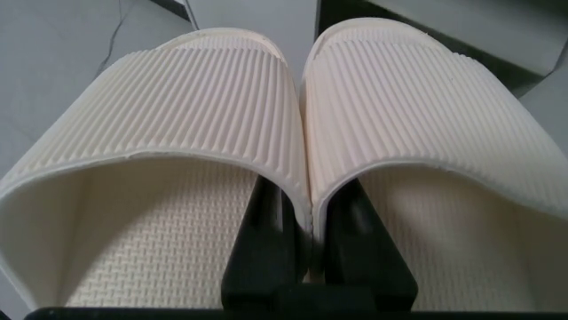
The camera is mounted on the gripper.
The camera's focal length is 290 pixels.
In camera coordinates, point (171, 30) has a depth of 0.964 m.
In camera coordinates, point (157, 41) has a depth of 1.081 m.
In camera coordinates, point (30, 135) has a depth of 1.055 m.
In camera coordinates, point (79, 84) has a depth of 1.107 m.
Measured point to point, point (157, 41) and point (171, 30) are 0.153 m apart.
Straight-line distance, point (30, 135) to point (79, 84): 0.250 m.
